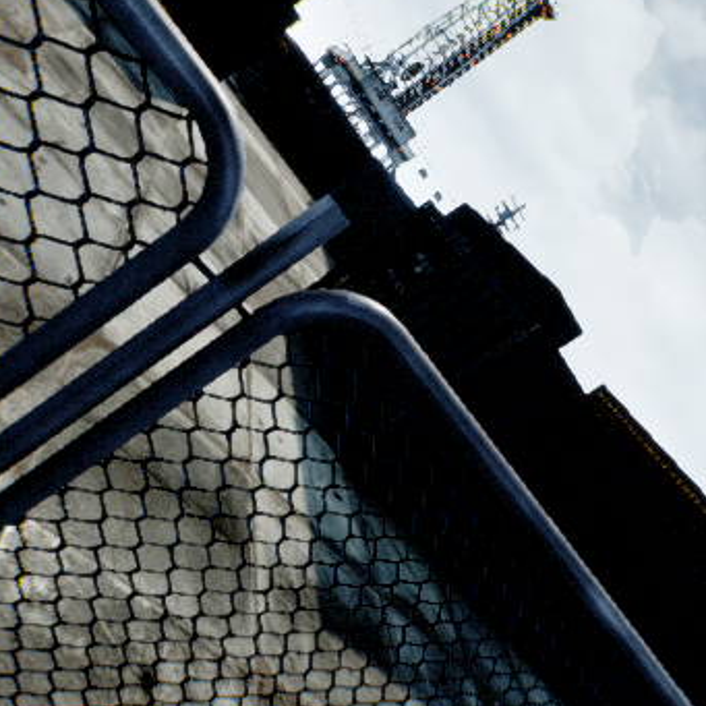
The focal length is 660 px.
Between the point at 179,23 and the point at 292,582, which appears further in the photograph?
the point at 179,23

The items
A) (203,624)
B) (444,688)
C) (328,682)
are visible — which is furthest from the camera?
(444,688)

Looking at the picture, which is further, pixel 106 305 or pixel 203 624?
pixel 203 624

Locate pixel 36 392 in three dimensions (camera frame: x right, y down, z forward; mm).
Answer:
(-1851, 224, 3968)

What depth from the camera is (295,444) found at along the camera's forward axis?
732 cm

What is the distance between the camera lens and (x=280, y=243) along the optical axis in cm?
120

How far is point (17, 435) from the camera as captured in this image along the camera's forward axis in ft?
4.29

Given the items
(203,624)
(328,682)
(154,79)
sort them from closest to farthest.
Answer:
(203,624) → (328,682) → (154,79)

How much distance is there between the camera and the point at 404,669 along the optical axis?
6.23 m

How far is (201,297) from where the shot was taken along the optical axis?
4.05ft

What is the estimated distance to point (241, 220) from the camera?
470 inches

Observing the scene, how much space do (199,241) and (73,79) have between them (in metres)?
8.39

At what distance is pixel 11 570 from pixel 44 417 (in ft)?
7.13

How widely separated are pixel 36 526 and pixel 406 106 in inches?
2584

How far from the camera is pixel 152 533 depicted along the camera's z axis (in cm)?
413

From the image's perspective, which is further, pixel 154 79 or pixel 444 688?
pixel 154 79

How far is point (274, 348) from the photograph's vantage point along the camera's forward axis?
8.85 m

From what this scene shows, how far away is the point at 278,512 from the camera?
232 inches

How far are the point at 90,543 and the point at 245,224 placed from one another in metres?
9.09

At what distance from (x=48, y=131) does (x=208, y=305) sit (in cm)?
631

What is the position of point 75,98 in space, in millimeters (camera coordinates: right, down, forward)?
(-3271, -3023, 7887)

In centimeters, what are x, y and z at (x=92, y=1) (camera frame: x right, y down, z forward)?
(-39, -54, 101)

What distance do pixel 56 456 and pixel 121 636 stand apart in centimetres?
241
